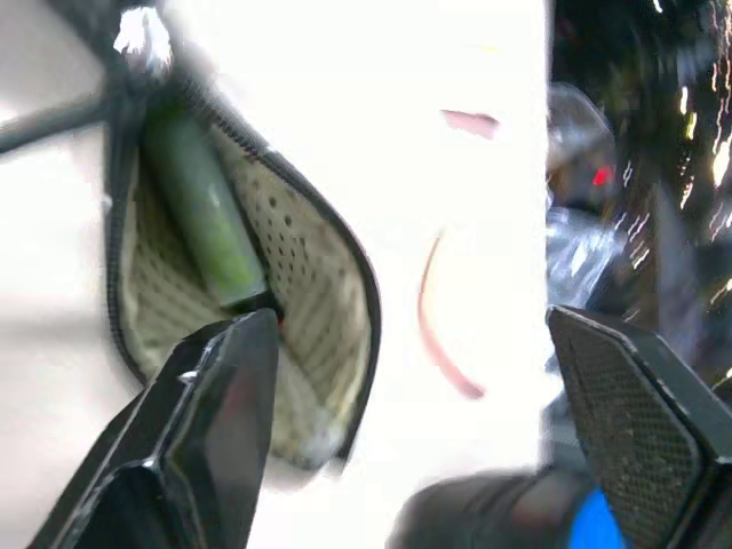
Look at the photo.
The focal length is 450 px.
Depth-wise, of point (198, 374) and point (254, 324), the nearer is point (198, 374).
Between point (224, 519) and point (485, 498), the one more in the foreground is point (224, 519).
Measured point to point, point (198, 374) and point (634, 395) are 6.6 centimetres apart.
